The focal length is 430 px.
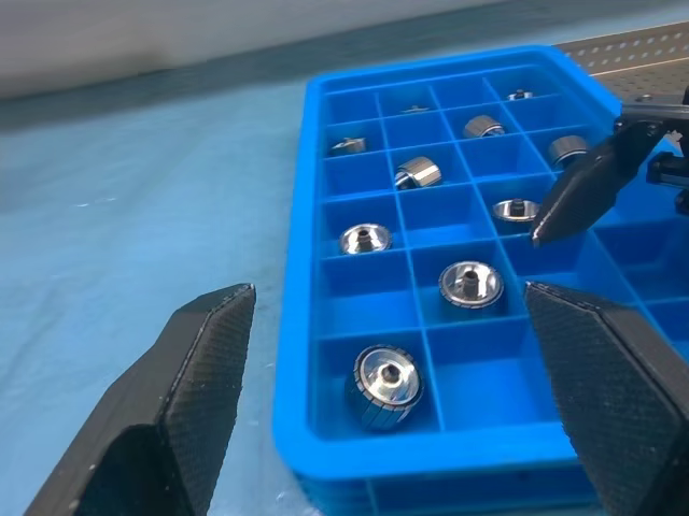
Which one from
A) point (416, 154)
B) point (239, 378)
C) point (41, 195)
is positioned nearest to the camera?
point (239, 378)

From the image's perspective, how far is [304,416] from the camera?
6.17 inches

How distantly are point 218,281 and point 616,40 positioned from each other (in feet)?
1.540

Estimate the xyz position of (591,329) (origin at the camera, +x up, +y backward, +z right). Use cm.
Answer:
(-1.2, -7.5, 4.5)

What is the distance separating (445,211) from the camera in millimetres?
292

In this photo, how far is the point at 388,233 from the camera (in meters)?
0.270

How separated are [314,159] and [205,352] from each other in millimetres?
239

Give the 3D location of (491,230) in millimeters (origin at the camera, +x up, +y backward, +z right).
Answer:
(18, -247, 87)

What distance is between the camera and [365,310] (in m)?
0.254

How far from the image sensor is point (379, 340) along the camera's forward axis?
20.8cm

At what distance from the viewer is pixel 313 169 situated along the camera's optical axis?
0.286m

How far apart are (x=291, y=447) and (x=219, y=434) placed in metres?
0.079

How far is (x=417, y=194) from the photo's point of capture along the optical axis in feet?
0.932

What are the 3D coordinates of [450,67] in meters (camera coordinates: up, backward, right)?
(0.182, -0.388, 0.099)

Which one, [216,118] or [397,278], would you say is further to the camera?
[216,118]

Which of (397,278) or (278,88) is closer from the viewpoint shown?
(397,278)

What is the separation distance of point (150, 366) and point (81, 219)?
399 mm

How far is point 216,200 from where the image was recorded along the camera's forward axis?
1.246 feet

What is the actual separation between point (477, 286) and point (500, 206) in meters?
0.074

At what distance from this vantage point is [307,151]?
30.5 centimetres

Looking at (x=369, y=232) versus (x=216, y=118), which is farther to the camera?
(x=216, y=118)

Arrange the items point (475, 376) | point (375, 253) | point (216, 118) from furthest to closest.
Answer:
point (216, 118) > point (375, 253) > point (475, 376)

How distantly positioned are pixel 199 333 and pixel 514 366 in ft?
0.603
